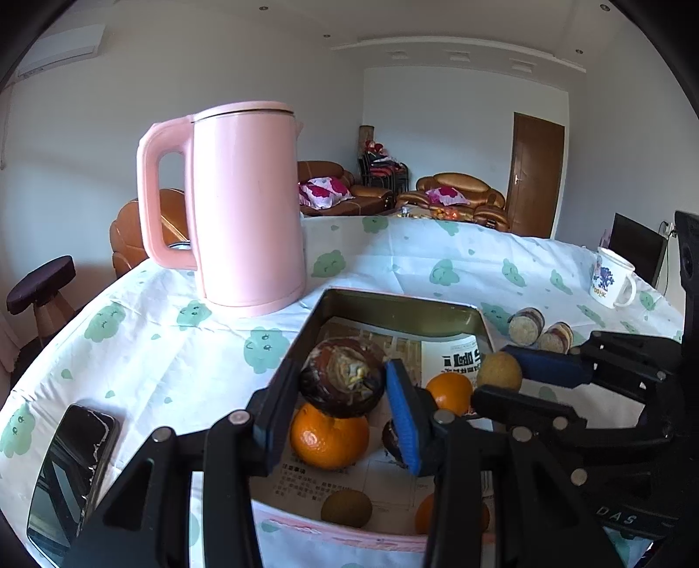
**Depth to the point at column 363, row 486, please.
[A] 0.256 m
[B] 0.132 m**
B

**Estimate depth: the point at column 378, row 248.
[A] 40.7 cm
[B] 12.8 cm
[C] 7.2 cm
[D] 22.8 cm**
A

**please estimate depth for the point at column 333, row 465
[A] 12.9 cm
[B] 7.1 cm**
A

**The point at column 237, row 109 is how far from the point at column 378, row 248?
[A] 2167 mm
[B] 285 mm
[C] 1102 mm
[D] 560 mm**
B

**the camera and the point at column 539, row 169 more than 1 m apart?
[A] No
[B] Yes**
B

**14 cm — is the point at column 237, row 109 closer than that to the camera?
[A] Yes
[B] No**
B

